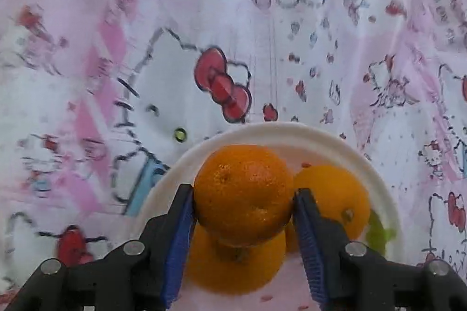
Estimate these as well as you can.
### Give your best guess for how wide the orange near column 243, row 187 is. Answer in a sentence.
The span of the orange near column 243, row 187 from edge to edge is 0.040 m.

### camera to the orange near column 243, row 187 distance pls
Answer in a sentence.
The camera is separated from the orange near column 243, row 187 by 0.105 m.

